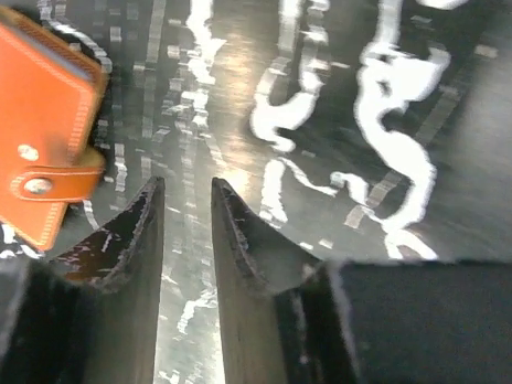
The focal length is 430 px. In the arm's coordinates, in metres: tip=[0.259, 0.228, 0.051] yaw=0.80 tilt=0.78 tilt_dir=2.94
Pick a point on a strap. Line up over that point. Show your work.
Strap: at (39, 184)
Going straight down, the gripper lands at: (234, 161)
Error right in the picture ≈ -0.079 m
Error up in the picture ≈ -0.012 m
Picture right, in the arm's axes = (cos(yaw), sin(yaw)) = (cos(0.80), sin(0.80)) = (0.697, 0.717)
Picture up, in the arm's axes = (-sin(yaw), cos(yaw)) = (-0.717, 0.697)
Move = error right × picture right + error up × picture up = -0.079 × (0.697, 0.717) + (-0.012) × (-0.717, 0.697) = (-0.046, -0.065) m
Goal = tip + move = (0.259, 0.228) + (-0.046, -0.065) = (0.213, 0.163) m
Length of the move = √((-0.046)² + (-0.065)²) = 0.080 m
Lined up to begin with (within 0.02 m)? 0.080 ≥ 0.02, so no
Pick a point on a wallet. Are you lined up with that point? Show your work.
Wallet: at (27, 162)
Going straight down, the gripper lands at: (234, 161)
Error right in the picture ≈ -0.100 m
Error up in the picture ≈ -0.008 m
Picture right, in the arm's axes = (cos(yaw), sin(yaw)) = (cos(0.80), sin(0.80)) = (0.697, 0.717)
Picture up, in the arm's axes = (-sin(yaw), cos(yaw)) = (-0.717, 0.697)
Move = error right × picture right + error up × picture up = -0.100 × (0.697, 0.717) + (-0.008) × (-0.717, 0.697) = (-0.064, -0.077) m
Goal = tip + move = (0.259, 0.228) + (-0.064, -0.077) = (0.195, 0.151) m
Length of the move = √((-0.064)² + (-0.077)²) = 0.100 m
Lined up (within 0.02 m)? 0.100 ≥ 0.02, so no
